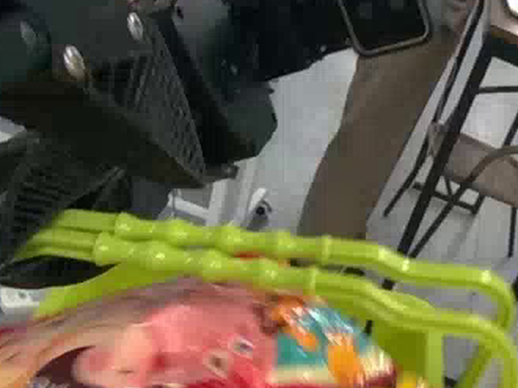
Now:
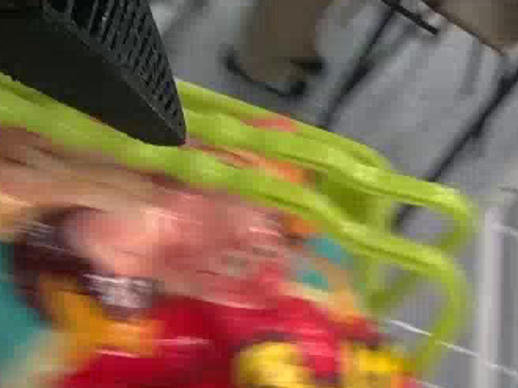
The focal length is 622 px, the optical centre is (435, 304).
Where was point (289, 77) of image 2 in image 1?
hidden
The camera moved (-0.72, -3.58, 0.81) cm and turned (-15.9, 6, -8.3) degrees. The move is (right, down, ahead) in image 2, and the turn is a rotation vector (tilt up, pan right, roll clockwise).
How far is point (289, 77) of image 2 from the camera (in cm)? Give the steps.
Same point in image 1: hidden, so can't triangulate
Depth by eye ≈ 183.1 cm
